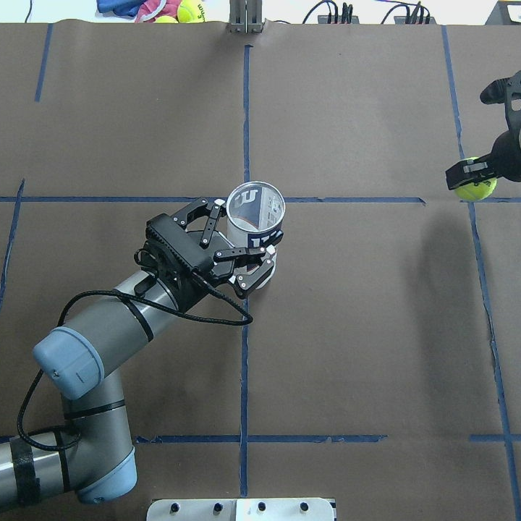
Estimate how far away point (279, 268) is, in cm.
85.0
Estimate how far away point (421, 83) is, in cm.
98.9
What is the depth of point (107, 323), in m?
0.545
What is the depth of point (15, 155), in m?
0.926
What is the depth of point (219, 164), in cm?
92.5
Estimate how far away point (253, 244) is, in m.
0.659
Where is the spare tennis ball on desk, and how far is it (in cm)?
(189, 11), 111.1 cm
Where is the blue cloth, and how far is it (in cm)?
(129, 8), 117.4 cm
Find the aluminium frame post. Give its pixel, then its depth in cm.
(245, 16), 99.2 cm
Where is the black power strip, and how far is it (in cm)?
(325, 13), 115.1 cm
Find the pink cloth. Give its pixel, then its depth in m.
(146, 9), 1.168 m
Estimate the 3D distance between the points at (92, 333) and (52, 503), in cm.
34.5
